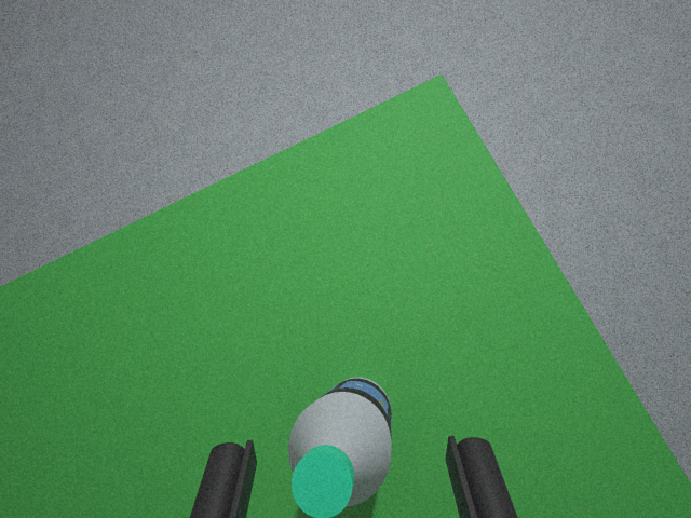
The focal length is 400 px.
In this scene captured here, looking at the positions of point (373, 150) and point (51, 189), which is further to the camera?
point (51, 189)

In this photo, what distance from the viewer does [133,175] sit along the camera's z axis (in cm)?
154.1

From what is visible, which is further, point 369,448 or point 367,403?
point 367,403

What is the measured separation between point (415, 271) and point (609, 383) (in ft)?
0.693

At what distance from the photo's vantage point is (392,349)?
41.2 cm

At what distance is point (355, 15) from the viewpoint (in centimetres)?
157.4

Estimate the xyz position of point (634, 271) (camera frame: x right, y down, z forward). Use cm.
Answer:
(90.8, 3.9, 126.4)

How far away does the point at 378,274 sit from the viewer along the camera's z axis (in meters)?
0.430

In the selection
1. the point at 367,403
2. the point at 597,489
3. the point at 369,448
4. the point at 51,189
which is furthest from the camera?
the point at 51,189

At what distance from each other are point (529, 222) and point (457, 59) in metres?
1.289

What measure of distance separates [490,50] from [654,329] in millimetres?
1094

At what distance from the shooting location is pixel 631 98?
4.524ft

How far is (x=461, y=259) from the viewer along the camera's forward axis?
0.423m

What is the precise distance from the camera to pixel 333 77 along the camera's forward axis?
1529 millimetres

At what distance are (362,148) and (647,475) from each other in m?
0.423

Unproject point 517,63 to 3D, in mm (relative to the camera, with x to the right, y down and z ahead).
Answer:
(623, -709, 1454)

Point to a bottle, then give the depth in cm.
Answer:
[349, 434], 23.1 cm

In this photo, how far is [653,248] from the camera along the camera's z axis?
127.1 cm
